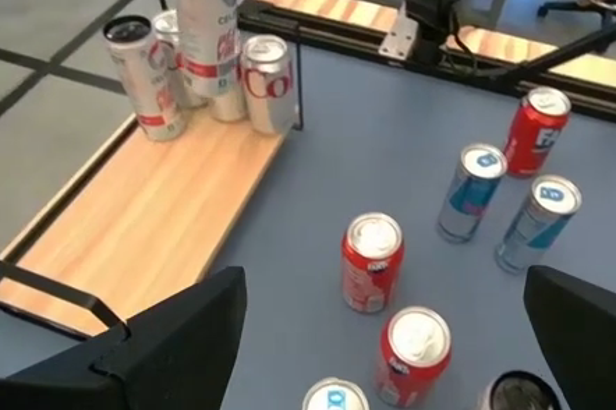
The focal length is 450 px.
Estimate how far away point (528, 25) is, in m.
2.627
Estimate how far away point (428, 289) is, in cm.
56.0
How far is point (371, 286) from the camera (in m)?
0.480
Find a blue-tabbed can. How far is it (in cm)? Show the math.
Position in the image: (481, 169)
Edge pixels: (450, 186), (490, 200)
Span in the image = sqrt((490 - 450)^2 + (200 - 186)^2) = 42 px
Physical span ≈ 4.8 cm
Depth = focal length * physical span / span in the image = 450 * 4.8 / 42 = 51.4 cm
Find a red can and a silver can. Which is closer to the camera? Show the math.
Red can: pixel (542, 112), depth ≈ 59.2 cm
Silver can: pixel (140, 56), depth ≈ 51.3 cm
Compare the depths: 51.3 < 59.2
Closer to the camera: silver can
